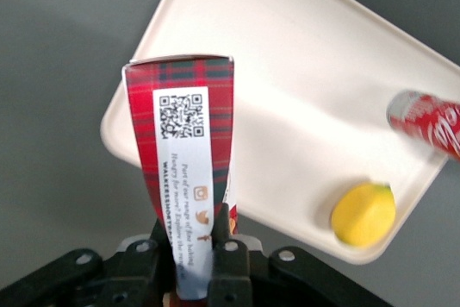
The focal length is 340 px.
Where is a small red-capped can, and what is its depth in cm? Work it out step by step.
Pixel: (443, 130)
Edges: (436, 147), (447, 101)
Size in pixels = sqrt((447 - 436)**2 + (147 - 101)**2) = 47 px
Real size ~ 4.5 cm
Distance = focal length * real size / size in pixels = 340 * 4.5 / 47 = 32.6 cm
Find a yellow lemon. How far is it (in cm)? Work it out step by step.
Pixel: (363, 214)
Edges: (339, 241), (390, 189)
Size in pixels = sqrt((390 - 339)**2 + (241 - 189)**2) = 73 px
Real size ~ 8.4 cm
Distance = focal length * real size / size in pixels = 340 * 8.4 / 73 = 39.1 cm
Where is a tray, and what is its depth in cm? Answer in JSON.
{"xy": [301, 71], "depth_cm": 37.0}
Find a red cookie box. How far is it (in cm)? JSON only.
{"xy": [183, 148], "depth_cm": 12.4}
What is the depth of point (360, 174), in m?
0.41
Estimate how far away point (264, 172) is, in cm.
39.4
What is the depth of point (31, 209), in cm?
38.4
